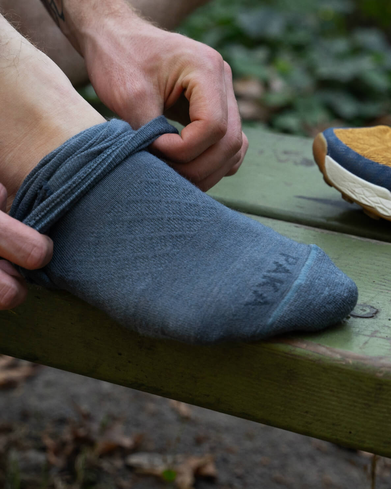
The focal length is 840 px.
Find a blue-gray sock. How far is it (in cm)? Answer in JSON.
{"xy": [169, 246], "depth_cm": 51.1}
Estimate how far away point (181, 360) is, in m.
0.53
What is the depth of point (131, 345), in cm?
53.8
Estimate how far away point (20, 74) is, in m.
0.55
